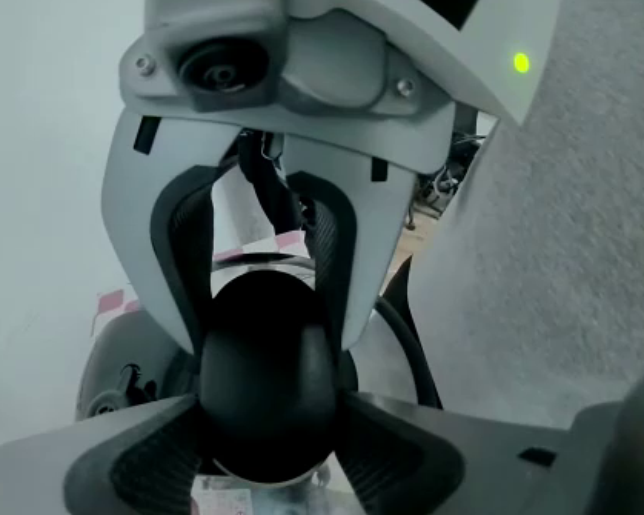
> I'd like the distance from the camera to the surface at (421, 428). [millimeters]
about 50 millimeters
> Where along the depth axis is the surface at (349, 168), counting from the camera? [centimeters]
about 8.8 centimeters
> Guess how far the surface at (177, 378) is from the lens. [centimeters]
about 10.3 centimeters
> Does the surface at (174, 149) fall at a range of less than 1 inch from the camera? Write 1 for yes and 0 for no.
0
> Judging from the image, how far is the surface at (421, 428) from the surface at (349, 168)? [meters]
about 0.086 meters
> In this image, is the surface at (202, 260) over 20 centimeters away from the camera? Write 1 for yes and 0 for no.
0
